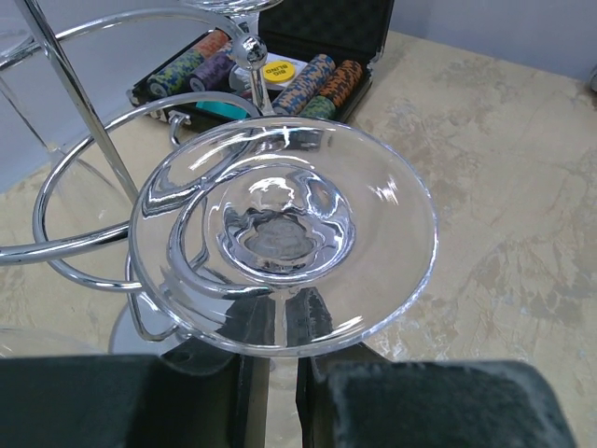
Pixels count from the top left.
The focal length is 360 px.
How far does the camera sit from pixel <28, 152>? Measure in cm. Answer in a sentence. The range from the camera to pixel <28, 152> is 48.0 centimetres.
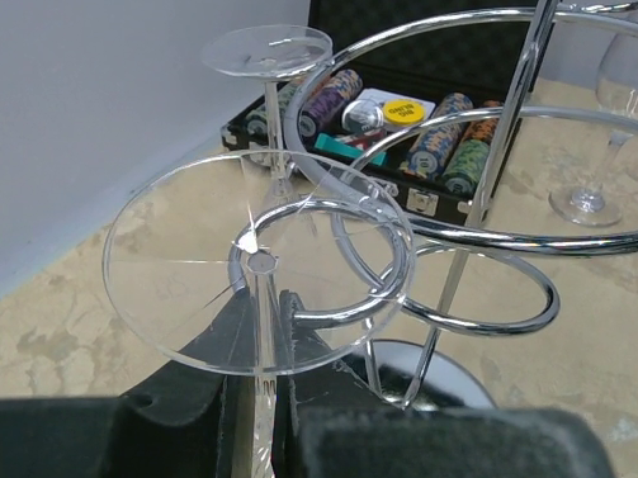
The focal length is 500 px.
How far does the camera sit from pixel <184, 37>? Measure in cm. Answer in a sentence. The range from the camera to pixel <184, 37> is 53.5 centimetres.
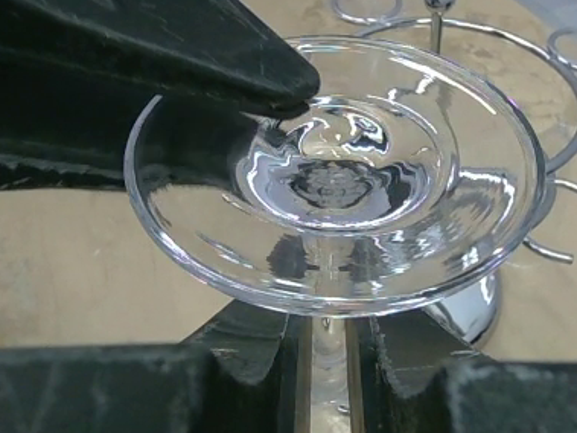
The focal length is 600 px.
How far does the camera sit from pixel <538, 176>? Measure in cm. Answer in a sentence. The range from the camera to pixel <538, 176> is 10.2 centimetres.
